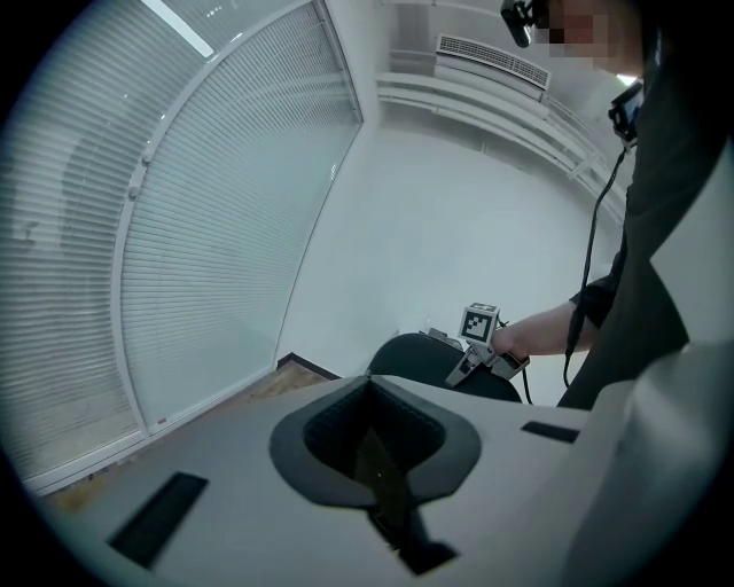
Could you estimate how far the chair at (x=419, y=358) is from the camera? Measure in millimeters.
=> 437mm
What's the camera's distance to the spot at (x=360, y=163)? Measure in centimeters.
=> 142.0cm
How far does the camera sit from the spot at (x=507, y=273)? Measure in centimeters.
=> 130.6cm
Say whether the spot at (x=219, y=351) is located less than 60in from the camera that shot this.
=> Yep
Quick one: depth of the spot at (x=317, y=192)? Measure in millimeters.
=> 1167mm
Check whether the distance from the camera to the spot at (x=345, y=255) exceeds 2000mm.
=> Nope
